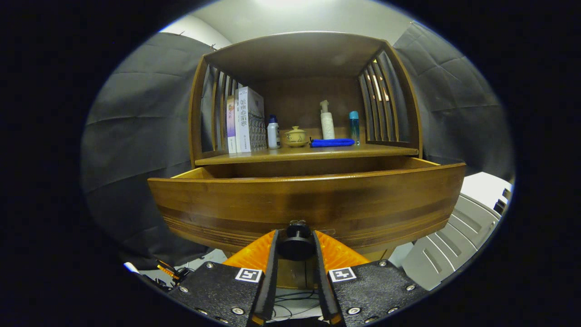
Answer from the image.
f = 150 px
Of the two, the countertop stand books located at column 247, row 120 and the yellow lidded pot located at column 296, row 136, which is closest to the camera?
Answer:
the countertop stand books
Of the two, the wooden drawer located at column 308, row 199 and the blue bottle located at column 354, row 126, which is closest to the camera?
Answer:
the wooden drawer
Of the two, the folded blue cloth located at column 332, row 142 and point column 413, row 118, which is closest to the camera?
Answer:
point column 413, row 118
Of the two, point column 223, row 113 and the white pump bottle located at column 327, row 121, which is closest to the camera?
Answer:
point column 223, row 113
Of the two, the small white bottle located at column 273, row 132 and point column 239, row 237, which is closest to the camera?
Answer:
point column 239, row 237
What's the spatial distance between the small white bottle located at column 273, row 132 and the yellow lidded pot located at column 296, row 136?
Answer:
roughly 81 millimetres
